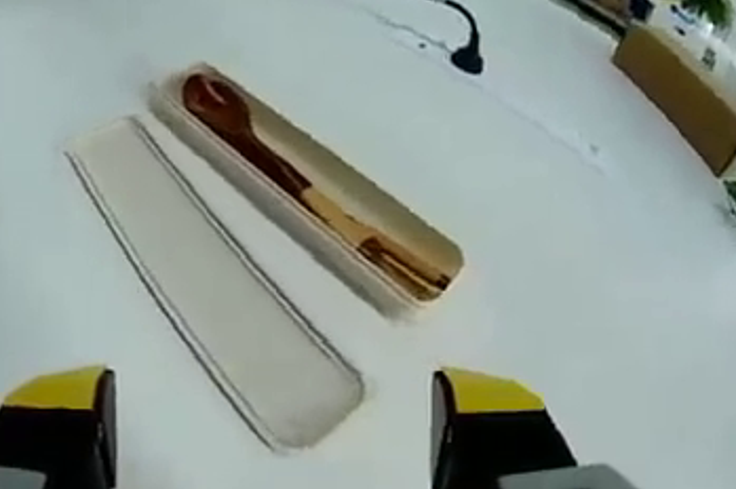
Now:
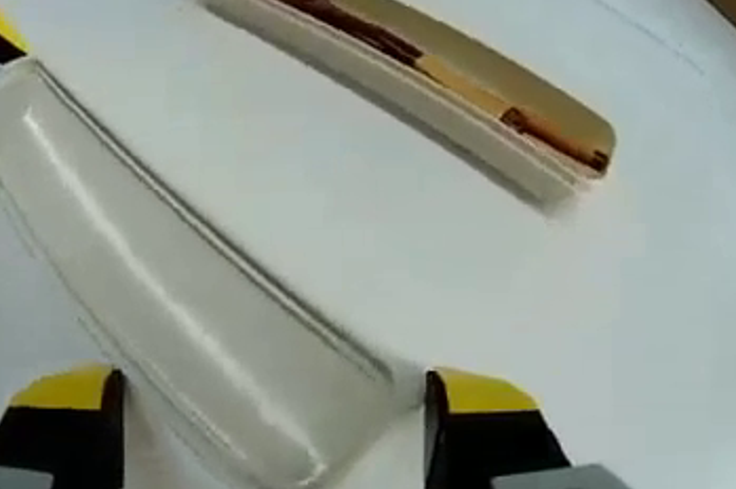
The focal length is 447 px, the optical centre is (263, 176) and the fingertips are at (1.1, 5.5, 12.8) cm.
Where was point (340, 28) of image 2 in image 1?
[248, 157]
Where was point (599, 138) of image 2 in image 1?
[448, 261]
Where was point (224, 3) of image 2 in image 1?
[168, 116]
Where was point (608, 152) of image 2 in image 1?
[452, 275]
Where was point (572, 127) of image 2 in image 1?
[424, 252]
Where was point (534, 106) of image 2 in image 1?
[396, 232]
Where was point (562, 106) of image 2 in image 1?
[420, 233]
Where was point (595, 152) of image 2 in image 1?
[441, 275]
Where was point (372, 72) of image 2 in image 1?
[268, 197]
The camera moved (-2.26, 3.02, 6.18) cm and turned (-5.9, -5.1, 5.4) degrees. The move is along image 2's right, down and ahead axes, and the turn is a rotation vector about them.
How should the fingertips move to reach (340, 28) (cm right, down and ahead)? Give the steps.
In image 1: (248, 157)
Lens distortion: too large to triangulate
Depth by eye ≈ 20.1 cm
Right of the camera ≈ 3.6 cm
Down from the camera ≈ -7.0 cm
From the fingertips = (right, down, depth) - fingertips = (3.6, -7.0, 20.1) - (1.1, 5.5, 12.8) = (2.5, -12.5, 7.3) cm
Between the fingers? no
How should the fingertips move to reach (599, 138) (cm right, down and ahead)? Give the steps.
In image 1: (448, 261)
Lens distortion: too large to triangulate
Depth by eye ≈ 15.2 cm
Right of the camera ≈ 14.5 cm
Down from the camera ≈ -1.7 cm
From the fingertips = (right, down, depth) - fingertips = (14.5, -1.7, 15.2) - (1.1, 5.5, 12.8) = (13.4, -7.2, 2.4) cm
Between the fingers? no
